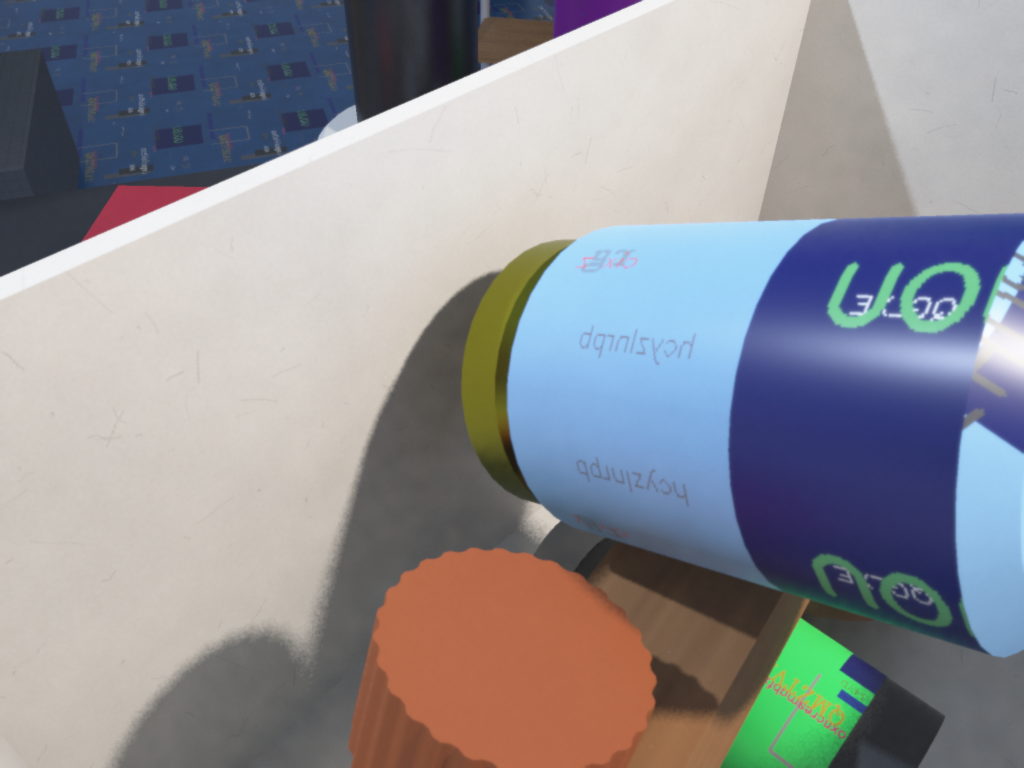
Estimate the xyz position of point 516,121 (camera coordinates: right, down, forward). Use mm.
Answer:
(1, -60, 201)

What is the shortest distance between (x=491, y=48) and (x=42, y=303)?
5.626ft

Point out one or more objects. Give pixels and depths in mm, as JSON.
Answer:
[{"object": "jar", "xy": [777, 406], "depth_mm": 135}]

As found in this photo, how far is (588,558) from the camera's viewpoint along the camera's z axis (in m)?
0.249

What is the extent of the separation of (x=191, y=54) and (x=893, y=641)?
2612 millimetres

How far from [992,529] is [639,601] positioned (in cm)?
9.0

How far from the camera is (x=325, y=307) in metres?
0.183

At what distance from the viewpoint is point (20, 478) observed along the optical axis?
0.484 feet

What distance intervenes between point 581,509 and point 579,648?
3.4 centimetres

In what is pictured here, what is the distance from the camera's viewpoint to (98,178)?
1961 mm

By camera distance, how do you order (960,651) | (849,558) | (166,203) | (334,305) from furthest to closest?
1. (166,203)
2. (960,651)
3. (334,305)
4. (849,558)

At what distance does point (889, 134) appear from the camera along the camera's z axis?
0.287m

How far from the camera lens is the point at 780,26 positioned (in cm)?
27.6

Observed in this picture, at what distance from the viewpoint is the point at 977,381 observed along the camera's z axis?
11.5cm

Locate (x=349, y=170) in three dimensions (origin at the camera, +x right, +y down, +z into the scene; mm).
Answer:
(-31, -41, 170)

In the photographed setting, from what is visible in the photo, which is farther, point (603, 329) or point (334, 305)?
point (334, 305)

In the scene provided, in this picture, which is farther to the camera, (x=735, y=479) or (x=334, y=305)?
(x=334, y=305)

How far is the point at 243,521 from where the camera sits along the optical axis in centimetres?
19.6
